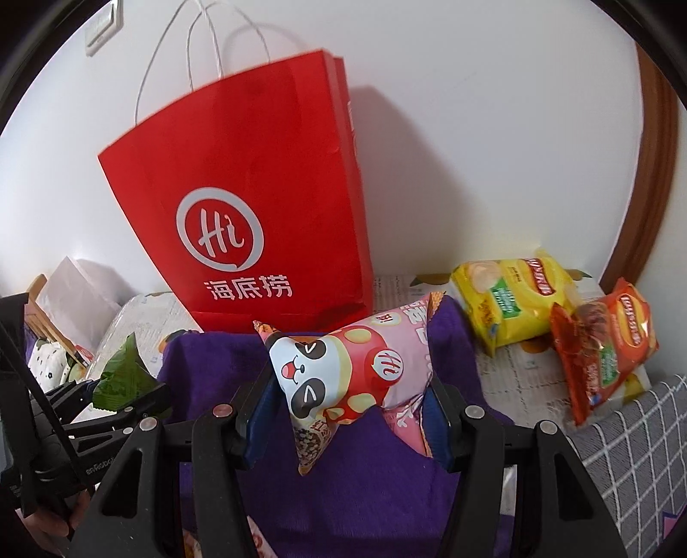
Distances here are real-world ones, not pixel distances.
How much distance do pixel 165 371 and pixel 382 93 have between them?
1.276ft

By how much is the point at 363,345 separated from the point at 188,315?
379 mm

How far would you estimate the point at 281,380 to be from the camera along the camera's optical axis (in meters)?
0.085

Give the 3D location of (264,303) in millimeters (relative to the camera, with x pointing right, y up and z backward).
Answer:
(-84, -11, -256)

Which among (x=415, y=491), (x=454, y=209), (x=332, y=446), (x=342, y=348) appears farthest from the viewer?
(x=454, y=209)

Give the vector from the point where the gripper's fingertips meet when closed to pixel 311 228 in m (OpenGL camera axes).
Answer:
(-0.029, 0.085, -0.066)

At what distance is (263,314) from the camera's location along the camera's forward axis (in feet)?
0.886

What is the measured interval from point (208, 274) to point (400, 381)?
0.720 feet

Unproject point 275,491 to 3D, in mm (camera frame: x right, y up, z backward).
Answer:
(-64, -174, -177)

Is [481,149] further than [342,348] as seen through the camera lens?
Yes

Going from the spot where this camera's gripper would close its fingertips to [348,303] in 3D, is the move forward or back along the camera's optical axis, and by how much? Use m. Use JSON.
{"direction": "forward", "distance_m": 0.123}

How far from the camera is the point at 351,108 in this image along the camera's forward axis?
0.749 feet

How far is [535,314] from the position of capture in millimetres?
232

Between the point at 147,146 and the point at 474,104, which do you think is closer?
the point at 147,146

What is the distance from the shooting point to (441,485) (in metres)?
0.164

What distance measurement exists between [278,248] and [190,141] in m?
0.113

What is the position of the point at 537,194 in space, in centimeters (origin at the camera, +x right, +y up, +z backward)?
(25.2, 13.0, -26.9)

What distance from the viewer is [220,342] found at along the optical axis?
0.273 meters

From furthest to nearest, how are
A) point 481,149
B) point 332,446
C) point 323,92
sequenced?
point 481,149, point 332,446, point 323,92

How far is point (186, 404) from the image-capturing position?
24.3 cm

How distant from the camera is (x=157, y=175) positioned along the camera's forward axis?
0.158 metres

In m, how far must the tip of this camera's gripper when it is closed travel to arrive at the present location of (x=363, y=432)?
0.122

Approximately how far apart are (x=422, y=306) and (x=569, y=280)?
0.962ft

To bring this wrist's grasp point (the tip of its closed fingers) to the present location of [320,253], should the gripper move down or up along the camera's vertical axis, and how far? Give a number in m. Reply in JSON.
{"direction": "up", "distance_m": 0.068}

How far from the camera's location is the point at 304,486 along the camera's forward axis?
0.180 meters

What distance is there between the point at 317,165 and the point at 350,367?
135 mm
